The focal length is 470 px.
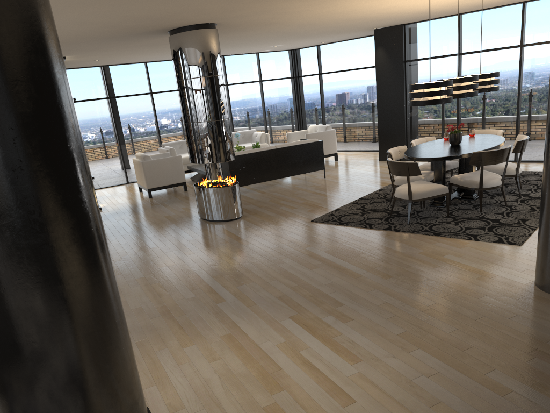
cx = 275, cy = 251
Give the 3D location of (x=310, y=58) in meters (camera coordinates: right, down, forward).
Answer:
(0.94, -5.13, 12.62)

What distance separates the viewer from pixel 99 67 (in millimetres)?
10843

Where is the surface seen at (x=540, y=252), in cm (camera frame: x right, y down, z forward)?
(219, 0, 390)

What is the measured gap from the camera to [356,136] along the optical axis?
40.8 feet

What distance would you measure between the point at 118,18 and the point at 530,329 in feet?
16.6

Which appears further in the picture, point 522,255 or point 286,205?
point 286,205

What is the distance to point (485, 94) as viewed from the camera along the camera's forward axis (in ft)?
29.4

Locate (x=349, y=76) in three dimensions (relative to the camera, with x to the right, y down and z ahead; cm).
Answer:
(190, -445, 1201)

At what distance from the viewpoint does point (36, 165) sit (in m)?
1.89

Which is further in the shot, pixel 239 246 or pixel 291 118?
pixel 291 118

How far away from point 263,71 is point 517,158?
6822 millimetres

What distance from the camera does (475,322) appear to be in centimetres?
359

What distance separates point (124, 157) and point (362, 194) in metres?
6.46

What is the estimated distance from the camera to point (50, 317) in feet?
6.77

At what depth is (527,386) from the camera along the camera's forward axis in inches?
111

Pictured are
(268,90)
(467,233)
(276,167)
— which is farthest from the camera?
(268,90)

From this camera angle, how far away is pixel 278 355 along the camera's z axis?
345 cm

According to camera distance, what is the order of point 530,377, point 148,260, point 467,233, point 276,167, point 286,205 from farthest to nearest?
point 276,167
point 286,205
point 148,260
point 467,233
point 530,377

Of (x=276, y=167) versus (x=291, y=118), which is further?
(x=291, y=118)

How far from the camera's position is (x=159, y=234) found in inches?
274

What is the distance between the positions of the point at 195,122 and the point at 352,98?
258 inches

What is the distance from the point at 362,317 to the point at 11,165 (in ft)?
9.18

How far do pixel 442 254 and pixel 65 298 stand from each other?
3.95m
